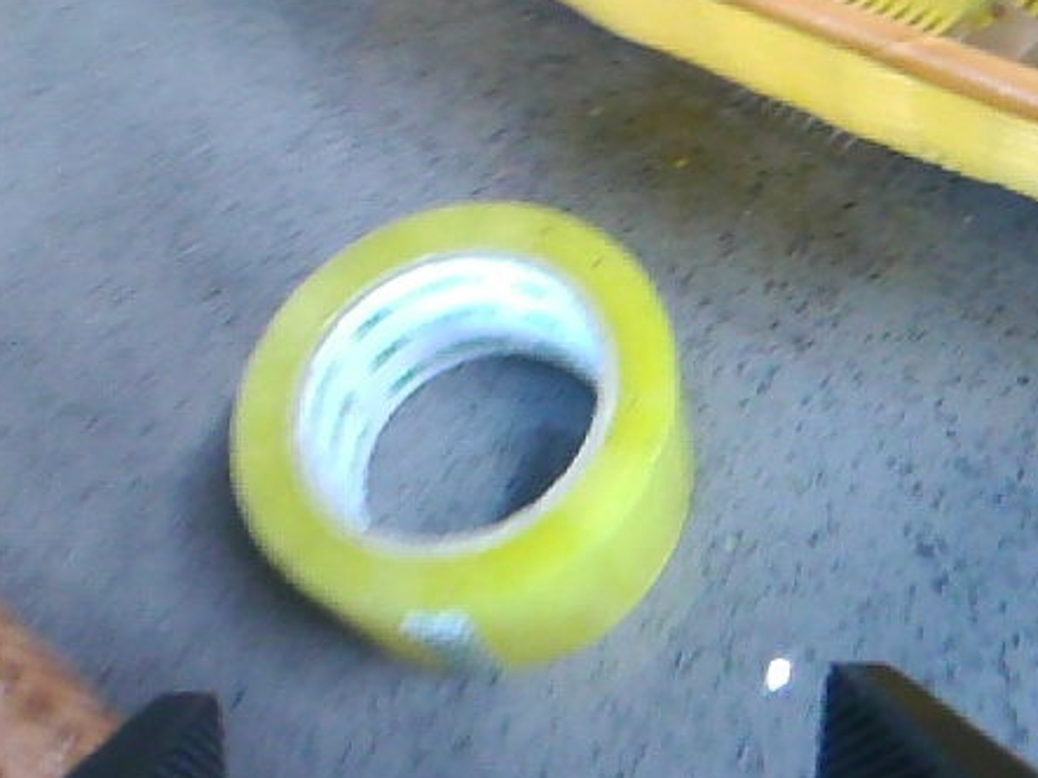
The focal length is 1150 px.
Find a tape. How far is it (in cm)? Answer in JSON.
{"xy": [451, 287], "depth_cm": 30.0}
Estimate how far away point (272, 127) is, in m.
0.40
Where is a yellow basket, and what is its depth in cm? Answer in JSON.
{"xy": [832, 31], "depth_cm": 28.9}
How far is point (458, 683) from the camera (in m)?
0.30
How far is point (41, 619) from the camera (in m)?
0.33
